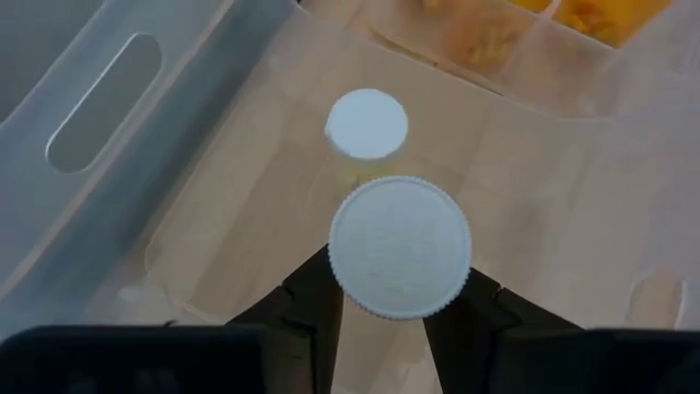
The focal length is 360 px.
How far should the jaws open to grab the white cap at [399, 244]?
around 1.0in
